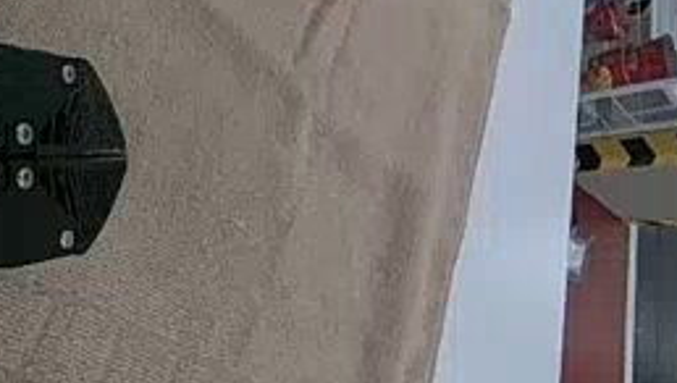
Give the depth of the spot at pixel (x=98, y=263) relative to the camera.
22.6cm
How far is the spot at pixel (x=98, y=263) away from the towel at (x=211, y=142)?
7.4cm
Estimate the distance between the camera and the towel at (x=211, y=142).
26.5cm
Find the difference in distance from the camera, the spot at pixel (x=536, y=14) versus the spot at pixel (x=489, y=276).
8.7cm
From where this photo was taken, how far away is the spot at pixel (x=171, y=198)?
25.0cm
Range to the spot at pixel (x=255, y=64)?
28.5cm
